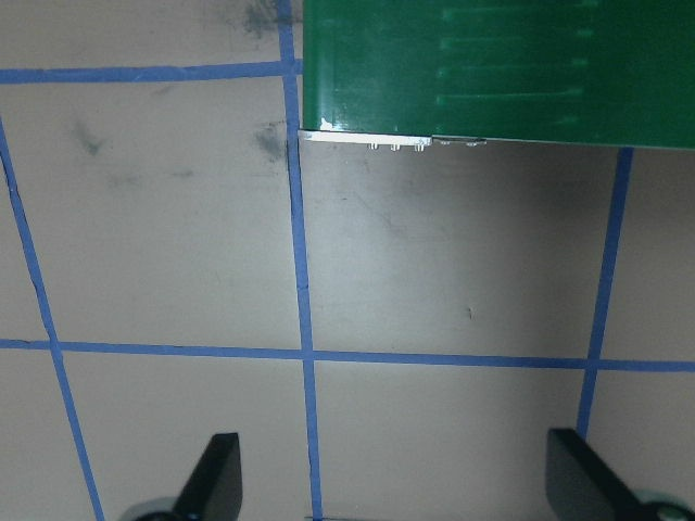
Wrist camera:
Input: What is the distance between the camera and the spot at (x=369, y=238)? (Unit: centimeters) Reply in plain English.
Output: Looks like 40.3 cm.
Input: Which is closer: the spot at (x=657, y=399), the spot at (x=450, y=80)? Reply in plain English.
Output: The spot at (x=450, y=80), I think.
Input: What's the depth of the spot at (x=634, y=117) in this frame? (Unit: centimeters) Reply in plain English.
Output: It's about 28.6 cm away.
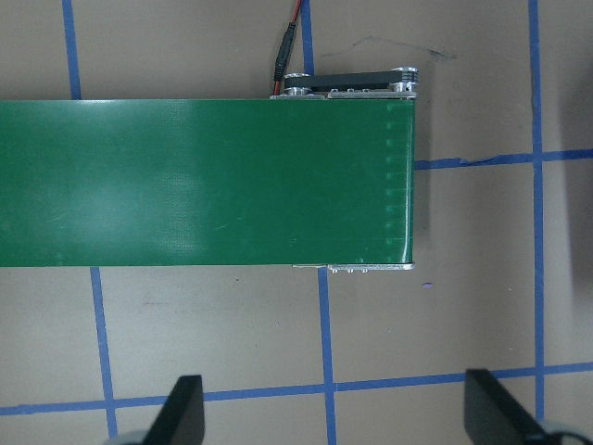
Input: What is the distance between the camera and the spot at (x=441, y=108)? (Unit: centimeters) Reply in plain English.
Output: Looks like 44.8 cm.
Input: What's the depth of the spot at (x=29, y=44) in this frame? (Unit: centimeters) Reply in plain English.
Output: It's about 42.9 cm away.
